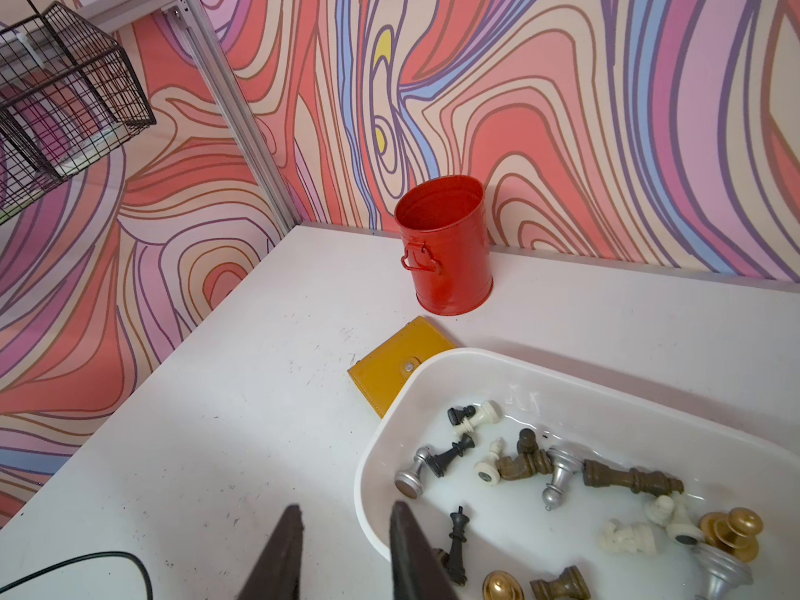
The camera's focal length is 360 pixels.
Query: Tell me: left or right, which way does the small white pawn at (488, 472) have to move in this photo to be in line with the gripper? Answer in JSON.
Result: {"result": "left"}
Query: With respect to the small white pawn, does the red cup appear down or up in the frame? Answer in JSON.
Result: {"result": "up"}
Query: Judging by depth from the camera, is the red cup farther or closer than the small white pawn? Answer in JSON.
Result: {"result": "farther"}
Query: If the goal is to move the gripper toward the red cup, is the correct sideways direction left or right? Answer in JSON.
Result: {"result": "right"}
